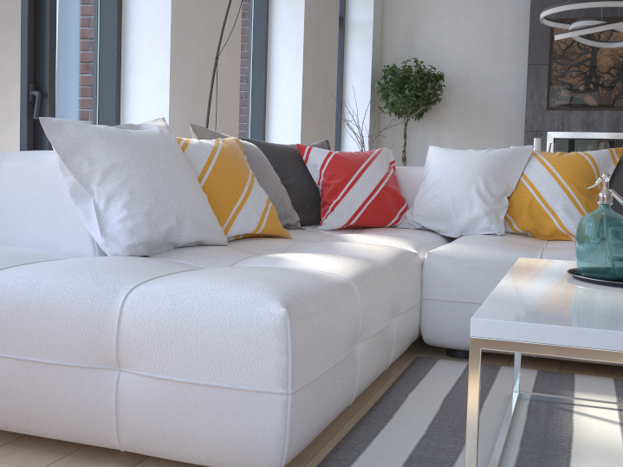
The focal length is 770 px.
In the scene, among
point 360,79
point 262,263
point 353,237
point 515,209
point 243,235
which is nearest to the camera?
point 262,263

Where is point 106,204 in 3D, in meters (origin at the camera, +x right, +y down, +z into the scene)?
(-0.60, -0.09, 2.27)

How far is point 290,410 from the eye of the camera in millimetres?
1593

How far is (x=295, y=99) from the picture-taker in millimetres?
6797

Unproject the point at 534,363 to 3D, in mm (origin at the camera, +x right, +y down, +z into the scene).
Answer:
(831, 485, 2870)

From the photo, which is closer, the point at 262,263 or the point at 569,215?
the point at 262,263

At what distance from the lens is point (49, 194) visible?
2.37 metres

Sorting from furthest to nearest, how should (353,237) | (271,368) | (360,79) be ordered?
(360,79)
(353,237)
(271,368)

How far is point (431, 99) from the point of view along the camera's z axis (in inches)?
353

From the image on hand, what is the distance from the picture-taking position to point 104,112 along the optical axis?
15.5 ft

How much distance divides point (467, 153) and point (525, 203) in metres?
0.37

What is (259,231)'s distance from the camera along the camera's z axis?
2.77 metres

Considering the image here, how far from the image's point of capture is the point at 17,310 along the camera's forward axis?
1803 mm

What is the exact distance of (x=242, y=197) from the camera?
275 centimetres

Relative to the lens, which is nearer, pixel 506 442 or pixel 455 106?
pixel 506 442

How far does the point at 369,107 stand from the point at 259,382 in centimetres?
759

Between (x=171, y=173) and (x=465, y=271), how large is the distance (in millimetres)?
1118

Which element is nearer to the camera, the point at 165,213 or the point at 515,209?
the point at 165,213

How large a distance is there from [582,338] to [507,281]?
545 mm

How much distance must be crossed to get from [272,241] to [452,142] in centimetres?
668

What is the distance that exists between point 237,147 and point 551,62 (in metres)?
6.31

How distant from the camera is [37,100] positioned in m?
4.06

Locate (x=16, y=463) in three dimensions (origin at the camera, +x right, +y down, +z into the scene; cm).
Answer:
(-68, 53, 178)
